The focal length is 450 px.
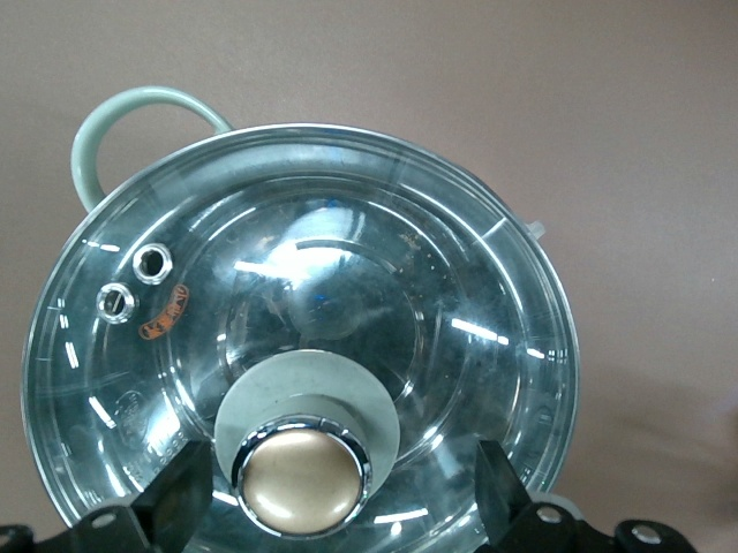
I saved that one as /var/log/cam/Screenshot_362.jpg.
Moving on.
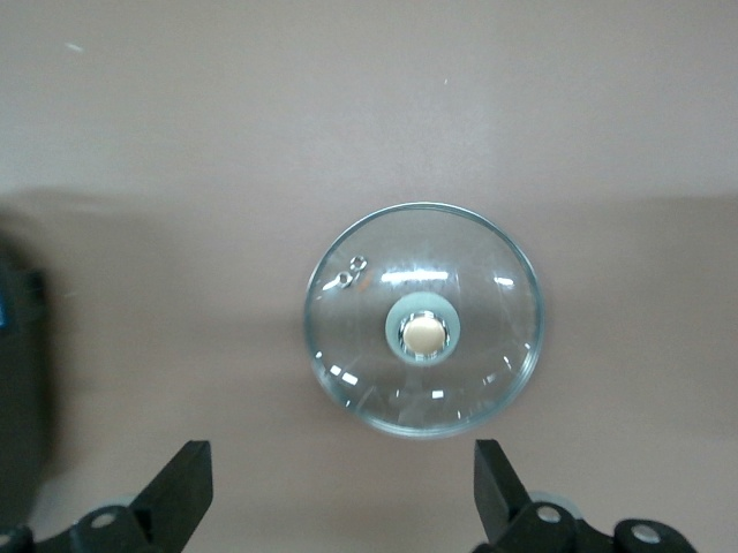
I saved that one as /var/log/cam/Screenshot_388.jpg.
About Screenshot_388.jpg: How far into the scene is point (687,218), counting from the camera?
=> 43.1 centimetres
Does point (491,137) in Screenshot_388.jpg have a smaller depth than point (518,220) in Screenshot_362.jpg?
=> No
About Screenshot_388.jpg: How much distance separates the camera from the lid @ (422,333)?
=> 40.8 centimetres
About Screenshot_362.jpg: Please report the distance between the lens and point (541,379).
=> 20.5 centimetres
